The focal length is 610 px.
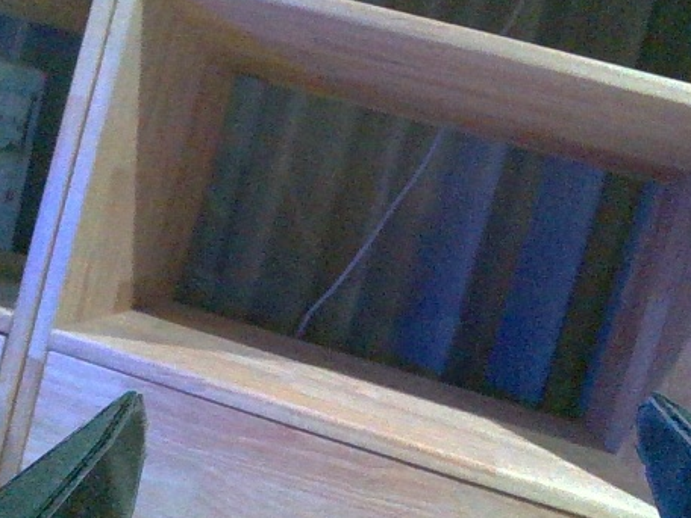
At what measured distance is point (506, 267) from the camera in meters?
0.88

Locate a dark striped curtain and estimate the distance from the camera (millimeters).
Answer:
(520,273), 881 millimeters

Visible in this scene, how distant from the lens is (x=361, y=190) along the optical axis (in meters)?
0.90

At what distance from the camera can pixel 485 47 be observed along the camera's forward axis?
470 mm

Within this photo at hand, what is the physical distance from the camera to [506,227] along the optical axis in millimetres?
886

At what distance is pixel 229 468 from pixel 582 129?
18.28 inches

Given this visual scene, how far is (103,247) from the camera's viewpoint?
558 millimetres

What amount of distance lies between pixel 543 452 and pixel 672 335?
17.6 cm

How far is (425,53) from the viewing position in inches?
20.16

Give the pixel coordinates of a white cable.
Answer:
[368,241]

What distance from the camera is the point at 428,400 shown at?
66.1 centimetres

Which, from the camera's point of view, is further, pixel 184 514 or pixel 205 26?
pixel 205 26

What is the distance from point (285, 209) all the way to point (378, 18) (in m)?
0.46

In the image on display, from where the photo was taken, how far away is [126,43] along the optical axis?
496 millimetres

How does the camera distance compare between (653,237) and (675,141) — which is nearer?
(675,141)

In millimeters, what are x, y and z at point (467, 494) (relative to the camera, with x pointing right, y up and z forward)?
(98, -190, 479)

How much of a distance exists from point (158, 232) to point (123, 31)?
0.25 meters

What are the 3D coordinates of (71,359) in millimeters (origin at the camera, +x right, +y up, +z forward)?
(-234, -86, 508)

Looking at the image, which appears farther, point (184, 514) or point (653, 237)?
point (653, 237)
